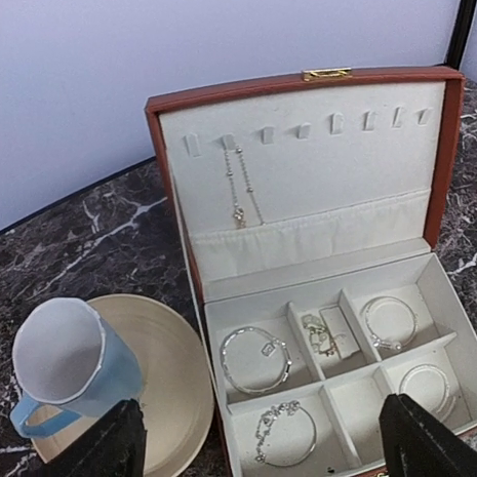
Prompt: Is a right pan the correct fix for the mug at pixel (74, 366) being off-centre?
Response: no

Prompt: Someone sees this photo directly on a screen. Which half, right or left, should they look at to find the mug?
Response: left

